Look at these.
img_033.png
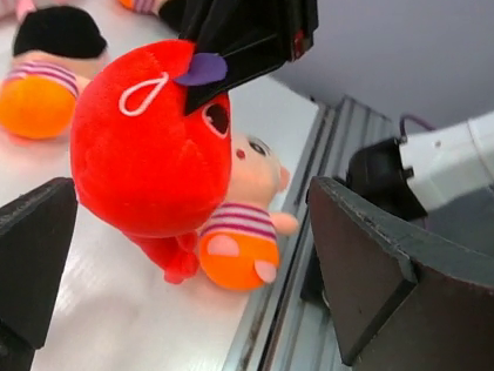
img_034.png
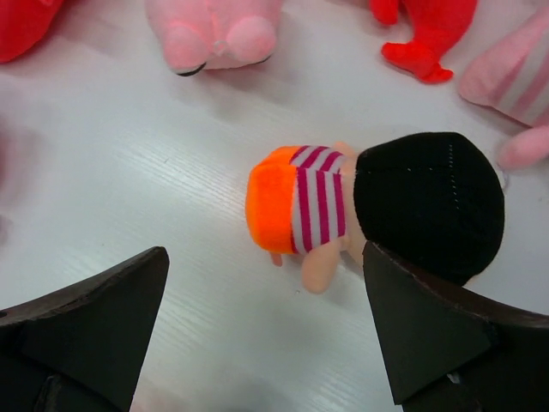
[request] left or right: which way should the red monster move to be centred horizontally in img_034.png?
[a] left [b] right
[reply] [a]
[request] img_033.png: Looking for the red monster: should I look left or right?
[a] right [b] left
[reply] [b]
